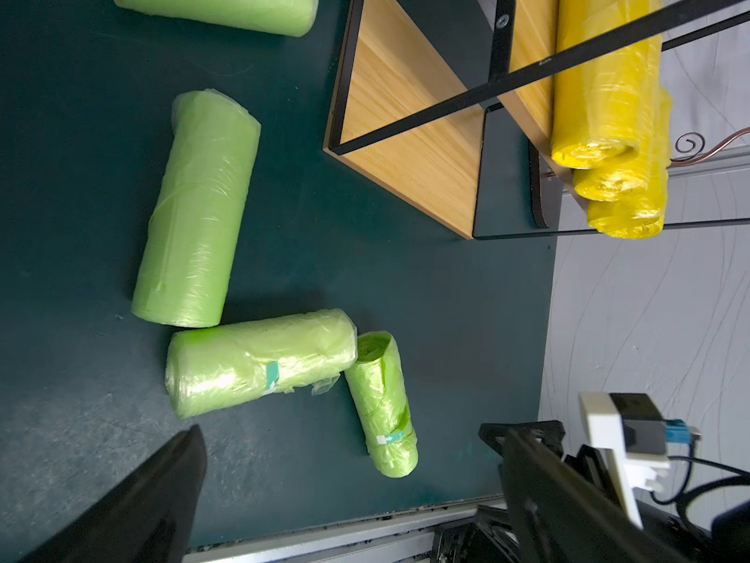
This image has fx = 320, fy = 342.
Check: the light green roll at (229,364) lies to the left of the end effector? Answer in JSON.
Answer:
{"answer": true}
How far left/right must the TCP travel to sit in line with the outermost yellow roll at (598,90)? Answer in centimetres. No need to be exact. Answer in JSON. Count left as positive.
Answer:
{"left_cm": -15}
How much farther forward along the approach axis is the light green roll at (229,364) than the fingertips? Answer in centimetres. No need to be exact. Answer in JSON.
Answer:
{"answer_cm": 9}
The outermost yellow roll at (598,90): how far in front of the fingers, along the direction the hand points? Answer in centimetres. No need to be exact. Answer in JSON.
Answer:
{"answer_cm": 16}
